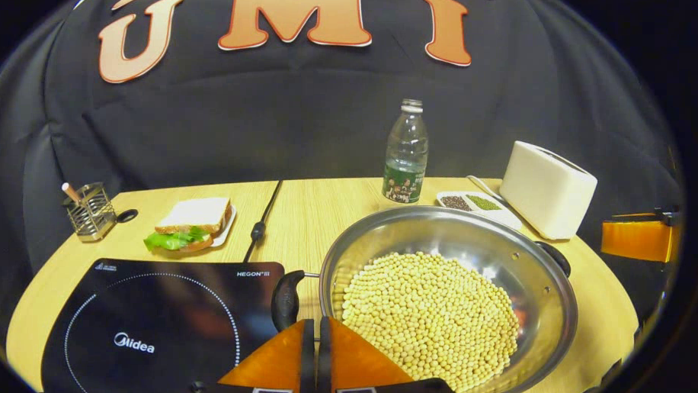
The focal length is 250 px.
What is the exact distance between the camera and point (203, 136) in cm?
52.2

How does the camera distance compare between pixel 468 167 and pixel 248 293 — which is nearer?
pixel 248 293

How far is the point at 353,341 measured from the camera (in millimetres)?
101

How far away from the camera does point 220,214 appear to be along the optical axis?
0.338 m

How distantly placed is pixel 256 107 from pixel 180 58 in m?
0.276

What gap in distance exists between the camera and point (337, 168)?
0.620 meters

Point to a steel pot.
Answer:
[510, 258]

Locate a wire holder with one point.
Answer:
(90, 211)

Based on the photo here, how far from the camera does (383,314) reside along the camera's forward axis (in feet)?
0.668

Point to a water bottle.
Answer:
(406, 154)

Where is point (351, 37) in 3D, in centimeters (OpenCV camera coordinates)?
(2.3, -40.2, 43.8)

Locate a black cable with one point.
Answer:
[260, 226]

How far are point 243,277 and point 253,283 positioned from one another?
15mm

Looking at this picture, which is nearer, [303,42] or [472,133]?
[303,42]

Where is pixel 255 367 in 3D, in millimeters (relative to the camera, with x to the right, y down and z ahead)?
(-35, 79, 71)

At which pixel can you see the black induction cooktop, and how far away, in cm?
[152, 334], 12.3 cm

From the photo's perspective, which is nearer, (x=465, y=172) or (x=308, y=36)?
(x=308, y=36)

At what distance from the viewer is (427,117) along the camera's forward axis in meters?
0.581

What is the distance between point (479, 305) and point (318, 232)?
0.265m

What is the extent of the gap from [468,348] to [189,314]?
0.258 meters

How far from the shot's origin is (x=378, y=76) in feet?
1.645

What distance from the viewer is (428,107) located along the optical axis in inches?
22.35
